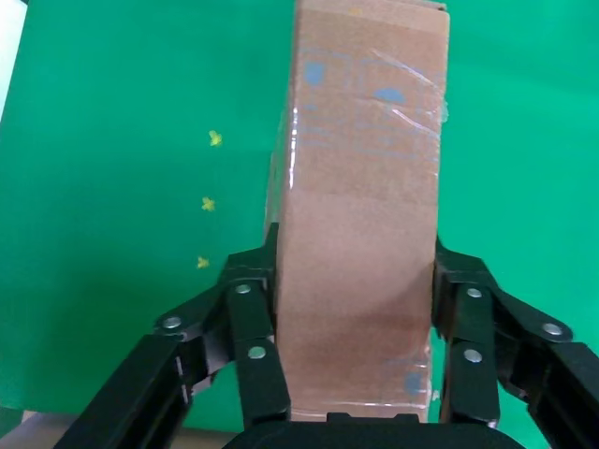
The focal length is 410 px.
### Find the box. Give the pixel, then the depth in centimeters.
(364, 168), 13 centimeters

